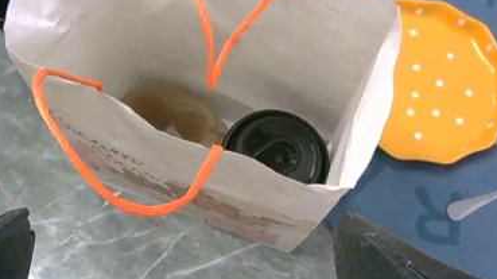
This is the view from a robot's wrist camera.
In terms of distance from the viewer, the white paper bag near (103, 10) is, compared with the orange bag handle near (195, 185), farther.
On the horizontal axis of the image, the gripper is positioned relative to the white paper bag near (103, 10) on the right.
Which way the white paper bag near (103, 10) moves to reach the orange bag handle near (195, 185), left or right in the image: right.
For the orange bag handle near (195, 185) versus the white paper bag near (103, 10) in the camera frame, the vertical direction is down.
